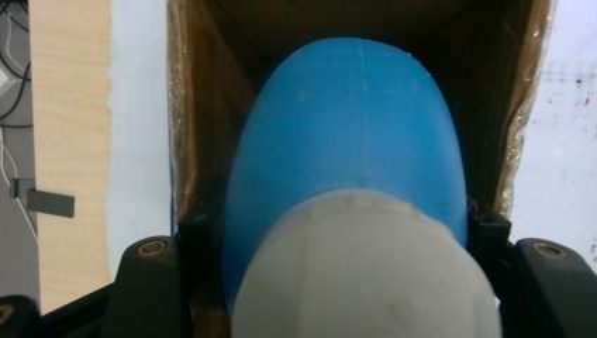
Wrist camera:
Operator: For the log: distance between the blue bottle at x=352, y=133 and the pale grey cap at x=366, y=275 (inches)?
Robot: Somewhere around 1.4 inches.
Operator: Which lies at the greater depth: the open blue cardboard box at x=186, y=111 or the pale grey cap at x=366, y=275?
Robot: The farther one is the open blue cardboard box.
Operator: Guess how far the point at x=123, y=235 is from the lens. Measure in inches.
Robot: 10.9 inches or so.
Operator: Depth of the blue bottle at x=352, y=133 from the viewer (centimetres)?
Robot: It's roughly 7.8 centimetres from the lens.
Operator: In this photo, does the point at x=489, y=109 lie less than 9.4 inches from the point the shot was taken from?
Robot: yep
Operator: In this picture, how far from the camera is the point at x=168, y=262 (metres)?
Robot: That's 0.074 metres.
